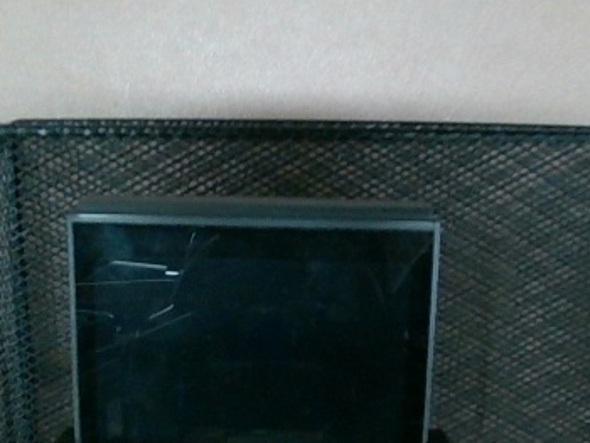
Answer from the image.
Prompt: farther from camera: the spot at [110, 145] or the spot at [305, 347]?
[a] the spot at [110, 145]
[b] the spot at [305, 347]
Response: [a]

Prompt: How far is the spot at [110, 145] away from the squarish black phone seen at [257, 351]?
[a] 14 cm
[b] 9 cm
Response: [a]

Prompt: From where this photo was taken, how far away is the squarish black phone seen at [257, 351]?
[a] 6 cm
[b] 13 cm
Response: [b]

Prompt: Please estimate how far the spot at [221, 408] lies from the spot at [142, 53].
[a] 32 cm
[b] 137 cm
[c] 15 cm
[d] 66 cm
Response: [c]

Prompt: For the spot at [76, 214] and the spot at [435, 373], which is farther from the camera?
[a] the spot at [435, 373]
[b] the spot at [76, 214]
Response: [a]

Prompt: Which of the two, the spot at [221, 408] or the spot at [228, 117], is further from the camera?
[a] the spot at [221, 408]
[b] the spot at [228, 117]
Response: [b]

